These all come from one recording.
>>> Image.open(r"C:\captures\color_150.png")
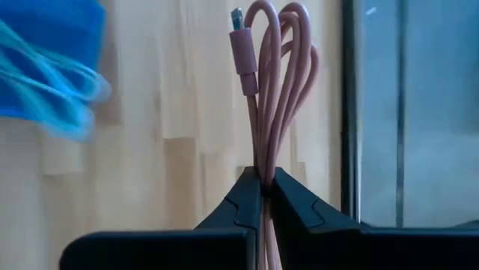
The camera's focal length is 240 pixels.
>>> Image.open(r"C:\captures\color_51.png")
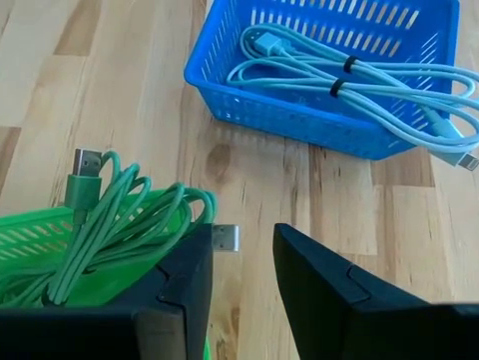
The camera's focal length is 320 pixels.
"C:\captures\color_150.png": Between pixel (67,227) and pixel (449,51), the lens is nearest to pixel (67,227).
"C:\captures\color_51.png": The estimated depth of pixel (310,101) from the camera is 9.9 inches.
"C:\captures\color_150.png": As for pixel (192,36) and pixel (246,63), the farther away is pixel (192,36).
